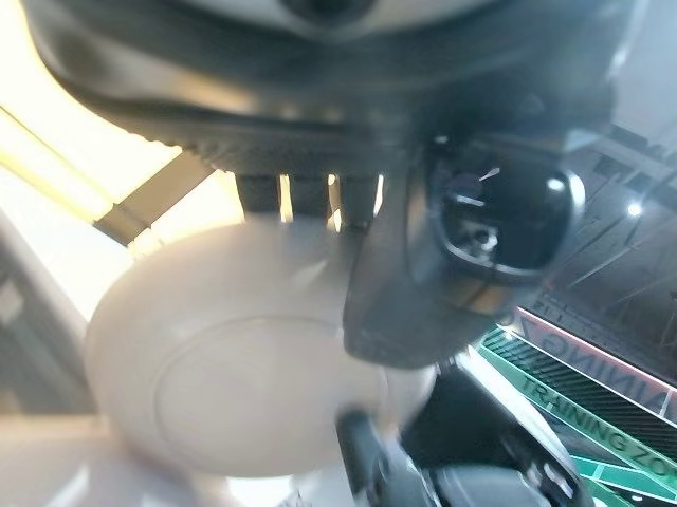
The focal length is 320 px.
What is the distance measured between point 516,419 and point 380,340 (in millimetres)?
91

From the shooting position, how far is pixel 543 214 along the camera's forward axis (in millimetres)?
57

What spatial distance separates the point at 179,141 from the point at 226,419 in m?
0.10

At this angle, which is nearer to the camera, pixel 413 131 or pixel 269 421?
pixel 413 131

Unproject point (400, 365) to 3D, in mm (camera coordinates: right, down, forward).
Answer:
(15, 30, 96)

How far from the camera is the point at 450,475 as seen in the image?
0.10m

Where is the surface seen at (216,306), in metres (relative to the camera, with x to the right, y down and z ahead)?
(-0.044, 0.014, 0.106)

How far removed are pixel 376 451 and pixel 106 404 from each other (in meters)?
0.10

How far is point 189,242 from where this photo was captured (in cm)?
10.6

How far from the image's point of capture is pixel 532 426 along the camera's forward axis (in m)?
0.14

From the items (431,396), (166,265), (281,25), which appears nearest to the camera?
(281,25)

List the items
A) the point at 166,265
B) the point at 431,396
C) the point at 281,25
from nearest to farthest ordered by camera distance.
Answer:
the point at 281,25, the point at 166,265, the point at 431,396

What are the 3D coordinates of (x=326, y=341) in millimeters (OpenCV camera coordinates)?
(-9, 26, 110)

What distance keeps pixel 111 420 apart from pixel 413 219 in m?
0.14

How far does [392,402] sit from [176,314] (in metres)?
0.08

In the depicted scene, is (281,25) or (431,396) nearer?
(281,25)

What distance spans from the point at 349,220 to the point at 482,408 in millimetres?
105

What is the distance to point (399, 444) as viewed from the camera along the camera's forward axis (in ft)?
0.40

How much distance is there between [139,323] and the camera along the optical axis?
0.11m

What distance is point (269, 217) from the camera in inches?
4.08

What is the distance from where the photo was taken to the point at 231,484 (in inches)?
5.31

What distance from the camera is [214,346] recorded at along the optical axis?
11.1cm
